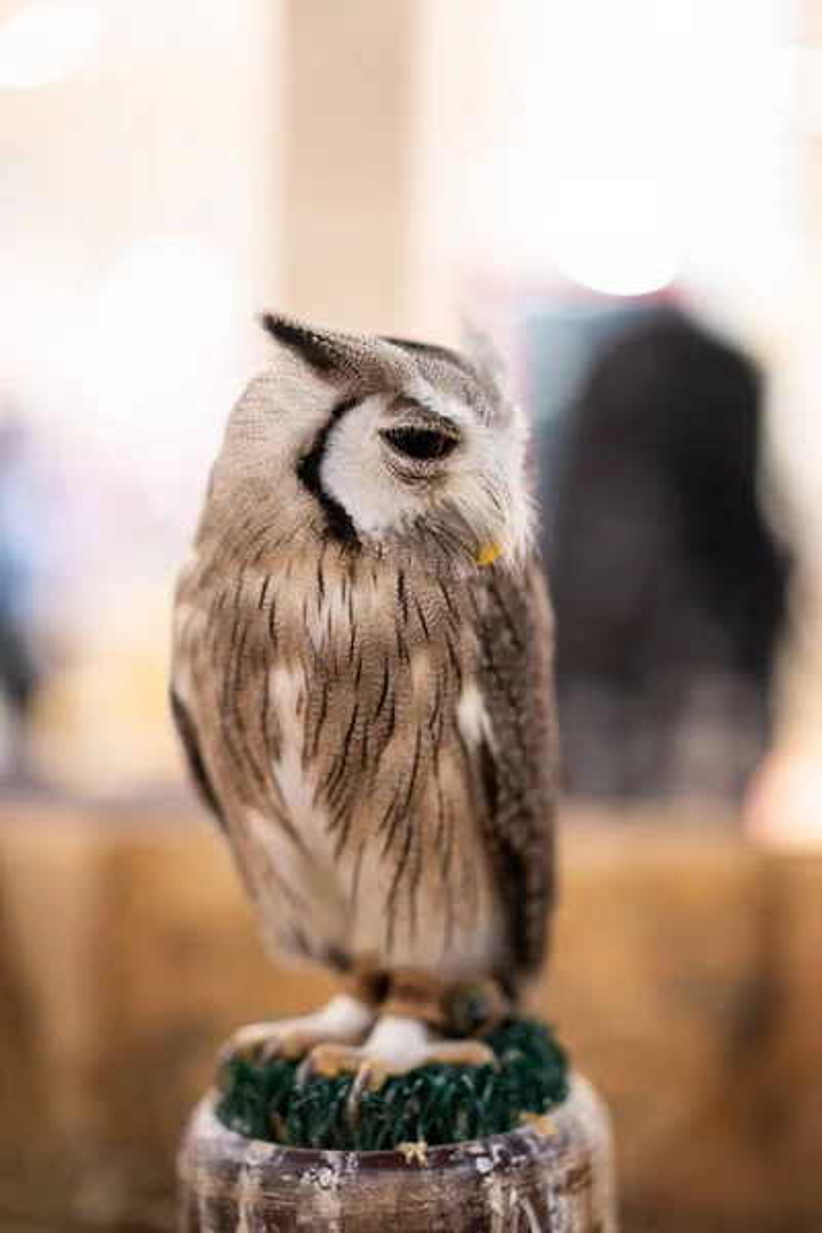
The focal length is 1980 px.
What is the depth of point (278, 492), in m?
0.536
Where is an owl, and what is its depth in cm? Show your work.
Pixel: (375, 691)
Opposite edges: (350, 333), (399, 1067)
Apparent span = √((399 − 350)² + (1067 − 333)²) = 736 px
True span ≈ 20.7 cm
Distance from the camera = focal length × true span / apparent span = 1980 × 20.7 / 736 = 55.7 cm
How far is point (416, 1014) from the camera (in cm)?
59.7
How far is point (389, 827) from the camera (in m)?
0.567
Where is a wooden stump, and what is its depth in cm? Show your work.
Pixel: (405, 1182)
Opposite edges: (183, 1190), (611, 1174)
Apparent span = √((611 − 183)² + (1190 − 1174)²) = 428 px
True span ≈ 11.8 cm
Distance from the camera = focal length × true span / apparent span = 1980 × 11.8 / 428 = 54.6 cm
